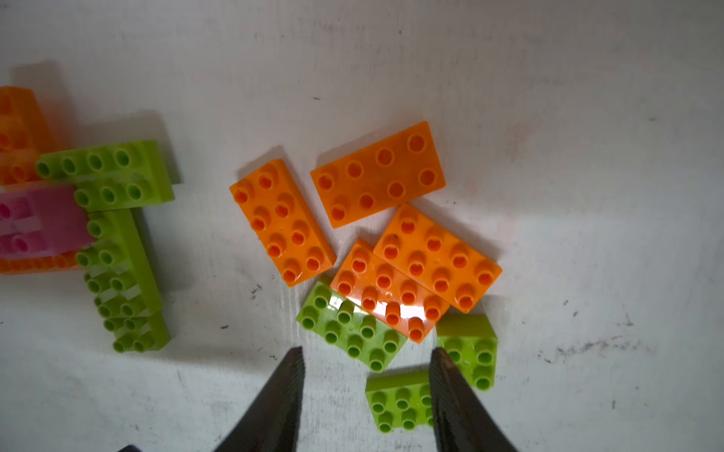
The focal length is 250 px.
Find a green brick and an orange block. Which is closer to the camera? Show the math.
Green brick: at (330, 316), depth ≈ 15.8 cm
Orange block: at (385, 174), depth ≈ 13.1 cm
Compare the depths: 13.1 < 15.8
Answer: orange block
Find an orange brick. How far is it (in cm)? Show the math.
Pixel: (378, 287)
Endpoints: (344, 262), (436, 323)
Size in pixels = √((436 - 344)² + (323 - 262)²) = 110 px
Real size ≈ 6.2 cm
Depth = focal length · real size / size in pixels = 250 · 6.2 / 110 = 14.1 cm
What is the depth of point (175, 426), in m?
0.208
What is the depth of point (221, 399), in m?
0.197
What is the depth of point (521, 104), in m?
0.129
